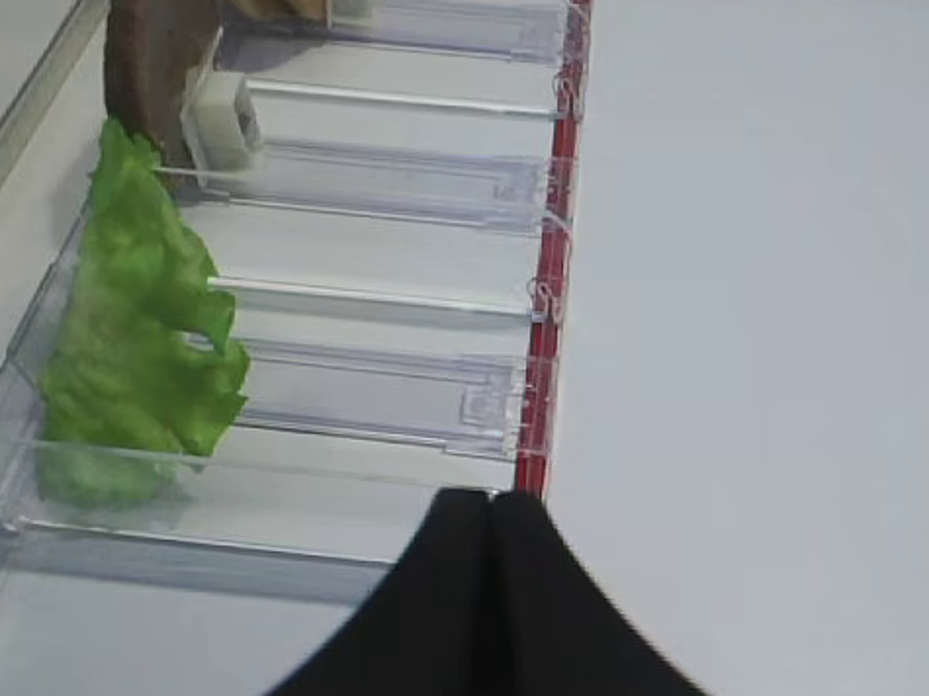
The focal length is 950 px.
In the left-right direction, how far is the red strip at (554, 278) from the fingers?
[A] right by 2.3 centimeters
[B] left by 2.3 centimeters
[A] right by 2.3 centimeters
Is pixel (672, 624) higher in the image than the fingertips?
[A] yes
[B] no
[B] no
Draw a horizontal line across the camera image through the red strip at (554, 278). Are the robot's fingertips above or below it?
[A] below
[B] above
[A] below
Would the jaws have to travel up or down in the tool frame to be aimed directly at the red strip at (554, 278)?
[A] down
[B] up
[A] down
